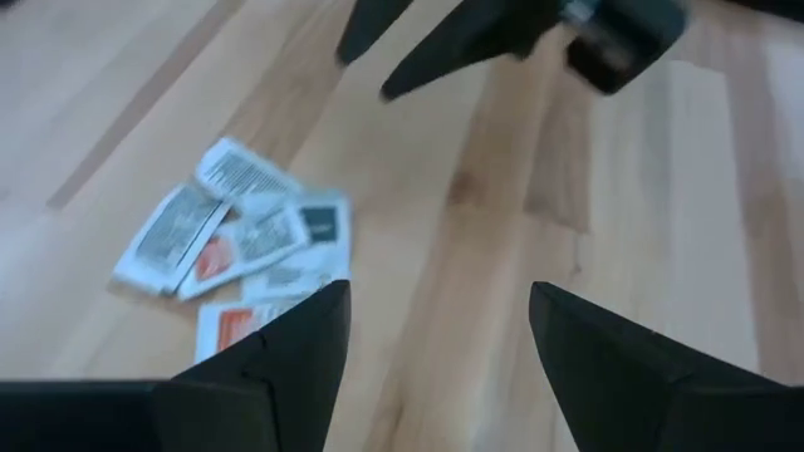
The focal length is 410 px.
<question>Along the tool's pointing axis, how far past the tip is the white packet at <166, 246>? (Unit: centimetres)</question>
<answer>7.9</answer>
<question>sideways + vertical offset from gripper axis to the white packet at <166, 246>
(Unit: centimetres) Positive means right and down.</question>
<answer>(-12.2, 2.0)</answer>
